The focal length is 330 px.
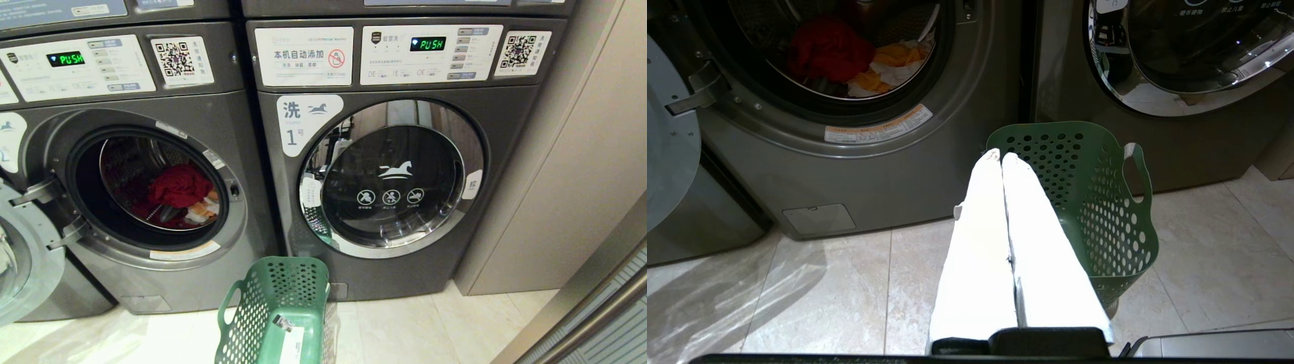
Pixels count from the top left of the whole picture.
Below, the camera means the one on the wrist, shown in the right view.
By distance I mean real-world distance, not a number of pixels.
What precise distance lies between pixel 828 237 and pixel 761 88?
455mm

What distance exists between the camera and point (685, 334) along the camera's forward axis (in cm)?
78.6

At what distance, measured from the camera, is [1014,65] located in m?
0.67

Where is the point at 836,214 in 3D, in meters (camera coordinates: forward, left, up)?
(0.856, 0.349, -0.072)

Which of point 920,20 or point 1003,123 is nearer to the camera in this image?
point 1003,123

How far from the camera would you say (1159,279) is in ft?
2.61

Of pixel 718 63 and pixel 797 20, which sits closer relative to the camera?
pixel 718 63

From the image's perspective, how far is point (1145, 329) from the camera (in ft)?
2.36

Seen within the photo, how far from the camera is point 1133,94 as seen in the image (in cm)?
68.5

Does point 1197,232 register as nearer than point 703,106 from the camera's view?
No

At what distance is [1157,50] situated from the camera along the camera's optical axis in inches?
24.89

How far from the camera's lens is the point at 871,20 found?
1036 millimetres

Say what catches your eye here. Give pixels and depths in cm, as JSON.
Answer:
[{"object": "red garment", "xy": [829, 48], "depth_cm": 90.3}, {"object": "green holed laundry basket", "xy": [1102, 202], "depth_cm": 75.2}]

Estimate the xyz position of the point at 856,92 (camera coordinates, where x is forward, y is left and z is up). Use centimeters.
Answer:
(95.9, 33.2, 27.4)

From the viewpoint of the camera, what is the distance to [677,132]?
0.56 m

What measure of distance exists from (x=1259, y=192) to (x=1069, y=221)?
1.874ft

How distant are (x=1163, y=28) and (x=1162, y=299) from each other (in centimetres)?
58.3

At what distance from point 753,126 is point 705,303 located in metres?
0.51
